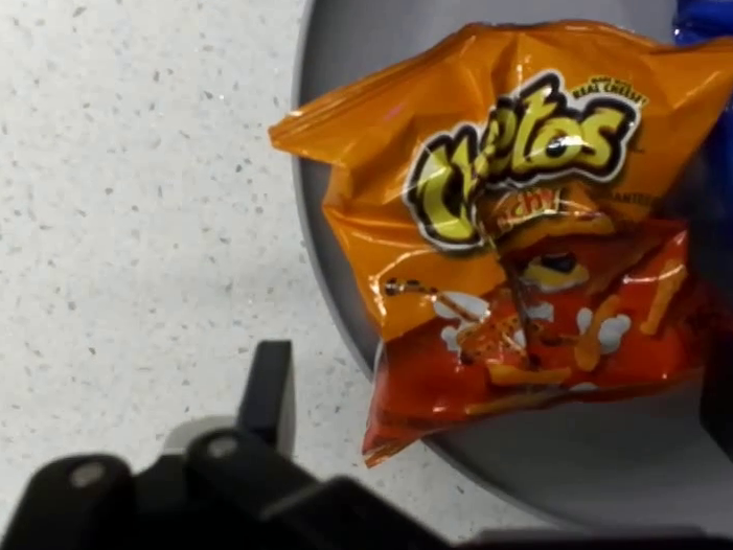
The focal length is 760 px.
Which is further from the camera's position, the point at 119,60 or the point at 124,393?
the point at 124,393

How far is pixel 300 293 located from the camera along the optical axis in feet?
0.818

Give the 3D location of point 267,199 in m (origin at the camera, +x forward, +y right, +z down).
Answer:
(0.241, -0.032, -0.024)

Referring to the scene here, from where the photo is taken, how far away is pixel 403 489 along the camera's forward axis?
0.267 m

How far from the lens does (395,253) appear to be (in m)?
0.203

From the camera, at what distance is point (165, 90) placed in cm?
23.4

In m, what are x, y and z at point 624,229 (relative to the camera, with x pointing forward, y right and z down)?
(0.190, 0.064, -0.011)

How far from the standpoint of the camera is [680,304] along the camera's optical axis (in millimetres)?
197

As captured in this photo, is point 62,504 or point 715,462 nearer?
point 62,504

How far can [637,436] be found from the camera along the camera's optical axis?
0.252 meters

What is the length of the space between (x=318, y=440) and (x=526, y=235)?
0.367ft

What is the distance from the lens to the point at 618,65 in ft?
0.605

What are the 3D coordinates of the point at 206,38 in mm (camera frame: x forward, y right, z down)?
(229, -48, -71)

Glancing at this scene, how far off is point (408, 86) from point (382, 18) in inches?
1.43

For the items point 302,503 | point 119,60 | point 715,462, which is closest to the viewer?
point 302,503

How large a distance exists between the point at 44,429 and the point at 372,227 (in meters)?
0.147

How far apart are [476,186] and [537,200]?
0.054 ft

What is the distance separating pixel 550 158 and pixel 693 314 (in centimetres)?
5.6

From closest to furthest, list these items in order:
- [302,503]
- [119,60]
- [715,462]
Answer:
[302,503] → [119,60] → [715,462]

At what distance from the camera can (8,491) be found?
0.897 feet

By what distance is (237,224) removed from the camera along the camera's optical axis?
24.4cm

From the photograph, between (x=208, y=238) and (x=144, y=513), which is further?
(x=208, y=238)

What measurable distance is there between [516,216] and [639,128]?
3.6 cm
